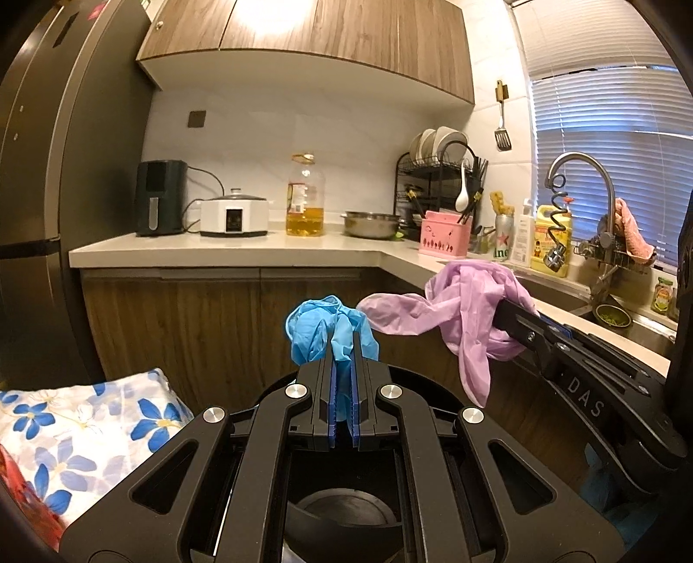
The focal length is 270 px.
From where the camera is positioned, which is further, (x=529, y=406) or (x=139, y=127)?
(x=139, y=127)

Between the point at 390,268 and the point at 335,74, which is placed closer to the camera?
the point at 390,268

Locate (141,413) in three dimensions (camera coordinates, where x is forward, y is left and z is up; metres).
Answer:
(0.245, 0.278, -0.189)

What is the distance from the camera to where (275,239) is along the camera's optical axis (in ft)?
2.782

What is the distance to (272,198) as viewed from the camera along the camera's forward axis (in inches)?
45.45

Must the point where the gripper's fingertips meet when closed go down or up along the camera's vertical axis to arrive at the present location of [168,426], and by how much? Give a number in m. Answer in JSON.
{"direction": "down", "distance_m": 0.160}

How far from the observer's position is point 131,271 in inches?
22.21

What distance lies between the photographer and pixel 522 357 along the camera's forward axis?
318 millimetres

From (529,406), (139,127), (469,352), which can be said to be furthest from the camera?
(139,127)

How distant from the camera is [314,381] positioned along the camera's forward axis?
8.2 cm

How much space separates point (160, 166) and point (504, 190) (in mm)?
1390

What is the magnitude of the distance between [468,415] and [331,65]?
1.171m

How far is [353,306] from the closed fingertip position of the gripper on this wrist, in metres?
0.672

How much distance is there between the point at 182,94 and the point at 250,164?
1.835 ft

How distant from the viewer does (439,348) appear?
1.720 ft

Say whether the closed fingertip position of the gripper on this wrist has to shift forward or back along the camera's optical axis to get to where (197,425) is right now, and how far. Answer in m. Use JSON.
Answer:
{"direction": "back", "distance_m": 0.076}

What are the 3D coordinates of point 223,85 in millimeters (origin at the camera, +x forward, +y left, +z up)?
(931, 583, 926)

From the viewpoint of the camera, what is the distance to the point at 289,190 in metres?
1.002

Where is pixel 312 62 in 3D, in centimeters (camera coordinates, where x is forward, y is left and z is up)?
(79.3, 12.4, 85.1)

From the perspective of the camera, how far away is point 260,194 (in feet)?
3.711

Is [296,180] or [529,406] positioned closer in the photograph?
[529,406]

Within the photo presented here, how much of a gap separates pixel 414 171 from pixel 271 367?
1.091m

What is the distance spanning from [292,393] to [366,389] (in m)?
0.023

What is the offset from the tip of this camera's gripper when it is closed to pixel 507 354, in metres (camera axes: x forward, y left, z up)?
(0.005, -0.102, -0.014)

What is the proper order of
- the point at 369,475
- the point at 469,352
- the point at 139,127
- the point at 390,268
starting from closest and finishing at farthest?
the point at 469,352 → the point at 369,475 → the point at 390,268 → the point at 139,127

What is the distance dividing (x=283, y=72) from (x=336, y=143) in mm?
451

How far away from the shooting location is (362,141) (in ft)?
4.011
